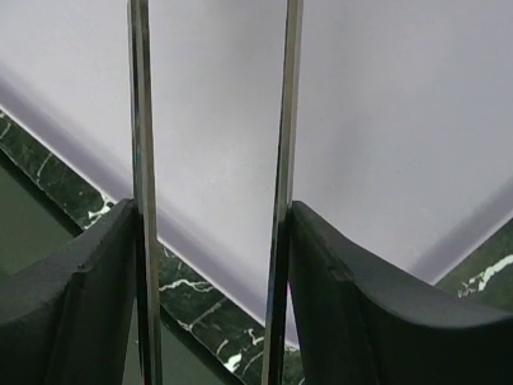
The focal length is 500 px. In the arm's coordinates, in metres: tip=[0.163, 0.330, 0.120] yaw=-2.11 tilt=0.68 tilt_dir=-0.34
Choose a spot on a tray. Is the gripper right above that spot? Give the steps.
Tray: at (459, 79)
Spot straight below the gripper: (247, 143)
Offset right in the image ≈ 0.098 m
Offset up in the image ≈ 0.032 m
Image right, in the arm's axes = (cos(yaw), sin(yaw)) = (cos(-2.11), sin(-2.11)) = (-0.513, -0.858)
Image up, in the arm's axes = (-sin(yaw), cos(yaw)) = (0.858, -0.513)
Move = offset right × image right + offset up × image up = 0.098 × (-0.513, -0.858) + 0.032 × (0.858, -0.513) = (-0.023, -0.101) m
New position = tip + move = (0.163, 0.330) + (-0.023, -0.101) = (0.140, 0.229) m
Length of the move = √((-0.023)² + (-0.101)²) = 0.104 m
Lined up (within 0.02 m)? 0.104 ≥ 0.02, so no
